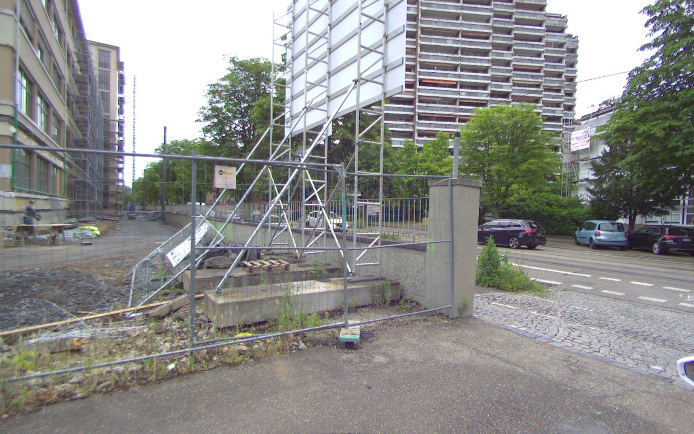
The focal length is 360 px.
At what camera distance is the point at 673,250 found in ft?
59.2

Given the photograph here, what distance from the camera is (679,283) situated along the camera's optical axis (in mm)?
9188

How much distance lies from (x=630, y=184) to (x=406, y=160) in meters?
33.7

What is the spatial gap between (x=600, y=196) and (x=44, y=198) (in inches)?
1569

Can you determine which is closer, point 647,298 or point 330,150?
point 647,298

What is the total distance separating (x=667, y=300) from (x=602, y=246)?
14.5m

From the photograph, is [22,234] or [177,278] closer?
[177,278]

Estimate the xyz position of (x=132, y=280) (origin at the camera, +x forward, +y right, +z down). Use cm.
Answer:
(693, -424, 114)

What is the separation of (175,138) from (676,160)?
56025 millimetres

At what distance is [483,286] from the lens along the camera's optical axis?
317 inches

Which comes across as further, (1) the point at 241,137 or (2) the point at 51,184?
(2) the point at 51,184

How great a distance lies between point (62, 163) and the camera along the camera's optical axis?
32.5 metres

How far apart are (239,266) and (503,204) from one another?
30484 millimetres

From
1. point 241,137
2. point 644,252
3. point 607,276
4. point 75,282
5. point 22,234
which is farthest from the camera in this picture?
point 241,137

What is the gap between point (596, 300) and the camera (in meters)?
7.31

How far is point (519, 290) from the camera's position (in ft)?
25.1

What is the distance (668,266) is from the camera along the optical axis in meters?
12.0

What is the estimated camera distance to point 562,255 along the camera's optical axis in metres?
14.2

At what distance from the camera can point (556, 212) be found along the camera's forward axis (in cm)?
2838

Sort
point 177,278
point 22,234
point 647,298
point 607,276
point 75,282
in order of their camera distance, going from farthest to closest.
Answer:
point 22,234, point 607,276, point 647,298, point 177,278, point 75,282

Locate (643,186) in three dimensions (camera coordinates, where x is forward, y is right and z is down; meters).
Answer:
(22.56, 18.65, -2.01)

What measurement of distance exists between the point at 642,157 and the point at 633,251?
5.57 m

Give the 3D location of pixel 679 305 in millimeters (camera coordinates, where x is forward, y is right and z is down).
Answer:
(7143, 6617, 1659)
